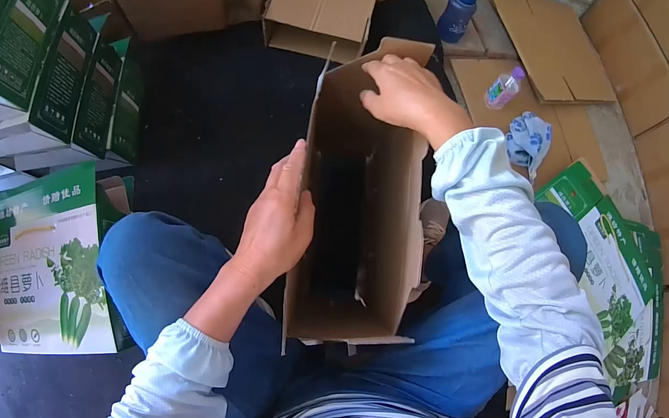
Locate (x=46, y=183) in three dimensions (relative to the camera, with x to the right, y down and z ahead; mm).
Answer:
(-542, -45, 467)

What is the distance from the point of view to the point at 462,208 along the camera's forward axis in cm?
29.4

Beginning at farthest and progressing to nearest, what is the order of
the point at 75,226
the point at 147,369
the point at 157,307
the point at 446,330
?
the point at 75,226
the point at 446,330
the point at 157,307
the point at 147,369

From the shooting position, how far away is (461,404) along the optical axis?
0.382 metres

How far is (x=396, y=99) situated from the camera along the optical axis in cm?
31.6

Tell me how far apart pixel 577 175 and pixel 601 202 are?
0.111 metres

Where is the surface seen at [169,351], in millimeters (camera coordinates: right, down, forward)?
(-149, 132, 264)

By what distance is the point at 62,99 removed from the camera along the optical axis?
44.8cm

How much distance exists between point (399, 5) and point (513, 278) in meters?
0.875

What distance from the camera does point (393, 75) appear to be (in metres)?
0.328

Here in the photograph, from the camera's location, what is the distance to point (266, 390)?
1.262 feet

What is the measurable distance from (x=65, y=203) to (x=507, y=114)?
42.13 inches

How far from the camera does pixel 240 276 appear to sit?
0.308 metres

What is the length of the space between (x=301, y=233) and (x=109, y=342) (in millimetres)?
404

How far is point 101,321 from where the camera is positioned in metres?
0.440

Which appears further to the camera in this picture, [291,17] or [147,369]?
[291,17]

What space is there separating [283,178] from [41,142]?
0.644 meters

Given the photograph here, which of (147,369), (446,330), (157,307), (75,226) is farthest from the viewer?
(75,226)

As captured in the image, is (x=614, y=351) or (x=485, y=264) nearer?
(x=485, y=264)

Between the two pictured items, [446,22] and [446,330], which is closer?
[446,330]

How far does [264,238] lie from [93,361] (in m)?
0.760

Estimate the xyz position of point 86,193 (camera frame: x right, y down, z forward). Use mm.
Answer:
(-429, -25, 473)

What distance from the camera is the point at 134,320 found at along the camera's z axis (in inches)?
11.79
